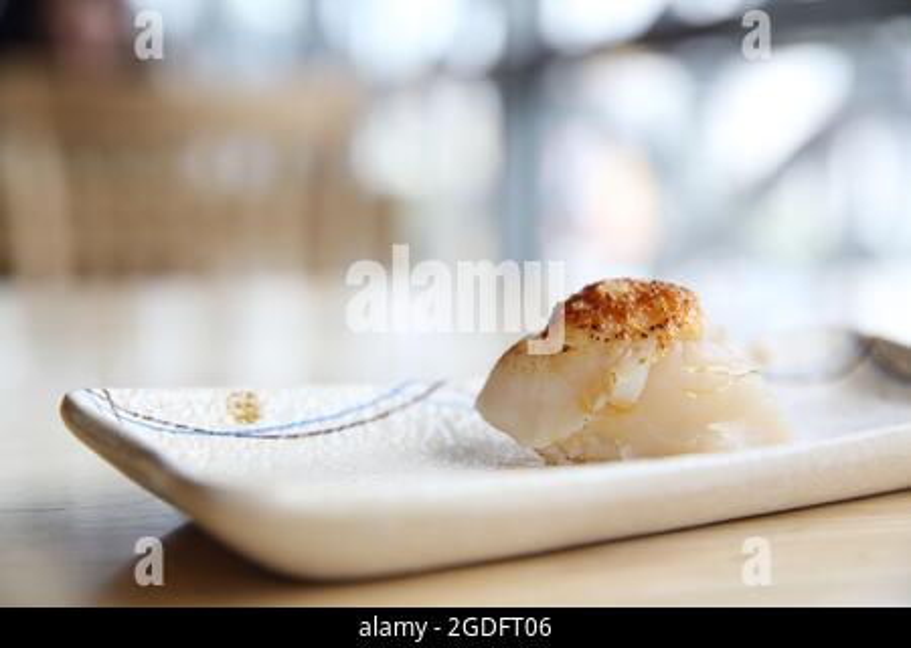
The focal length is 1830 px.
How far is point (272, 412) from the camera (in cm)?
39.4
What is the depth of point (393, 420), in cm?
39.8
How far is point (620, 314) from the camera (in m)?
0.364
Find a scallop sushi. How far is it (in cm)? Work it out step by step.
Position in the image: (628, 381)
Edges: (490, 377), (766, 385)
Apparent span = √((766 - 490)² + (385 - 377)²) = 276 px
Real span ≈ 5.5 cm
Depth = focal length · real span / apparent span = 1830 · 5.5 / 276 = 36.5 cm
